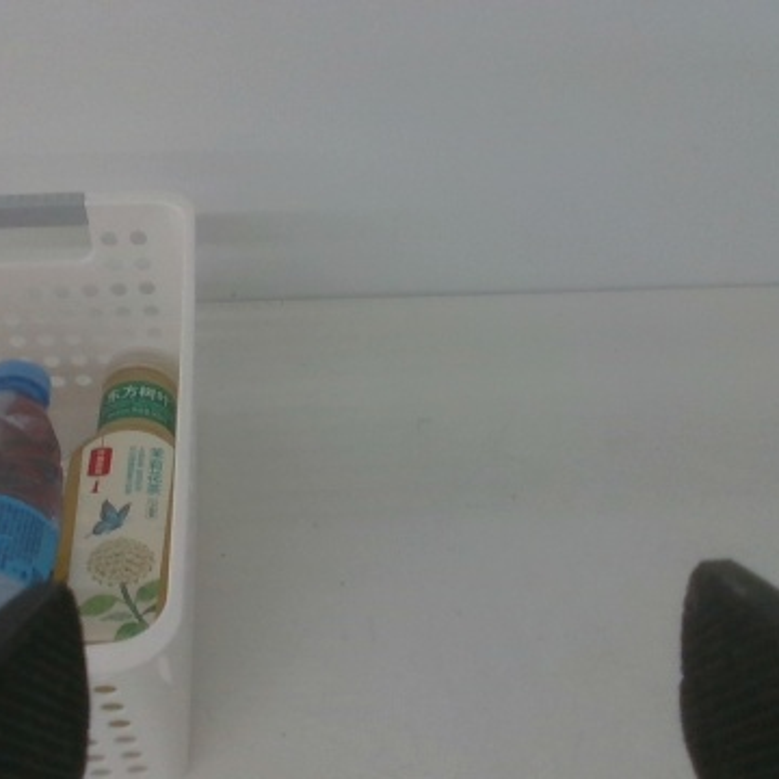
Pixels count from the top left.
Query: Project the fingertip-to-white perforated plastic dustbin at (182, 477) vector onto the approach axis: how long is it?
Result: 9.4 in
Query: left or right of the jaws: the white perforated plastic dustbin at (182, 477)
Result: left
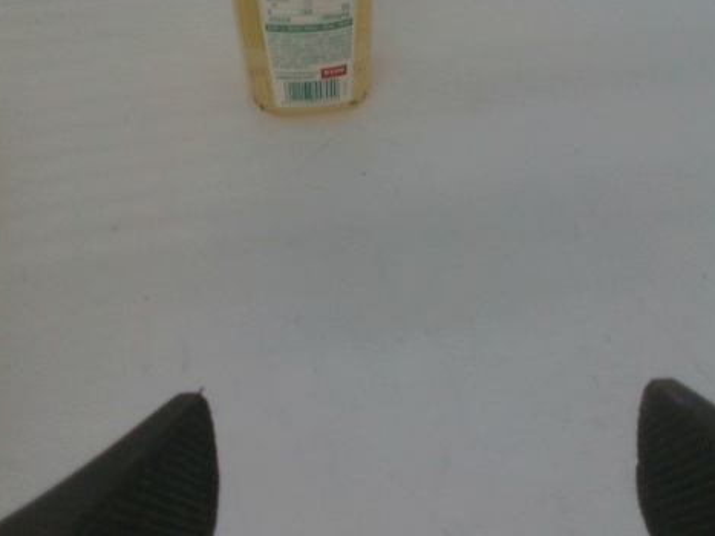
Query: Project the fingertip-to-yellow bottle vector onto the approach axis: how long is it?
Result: 8.3 in
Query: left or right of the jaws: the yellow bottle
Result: left
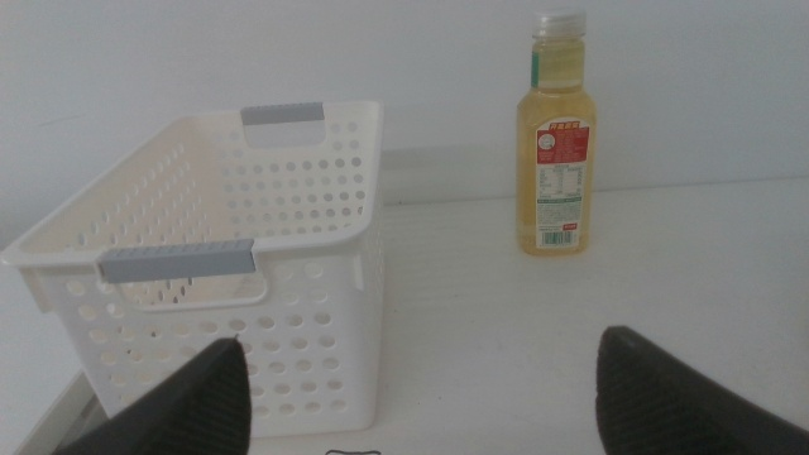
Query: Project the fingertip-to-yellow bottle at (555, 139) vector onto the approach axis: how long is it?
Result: 13.3 in
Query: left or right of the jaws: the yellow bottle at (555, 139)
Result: right
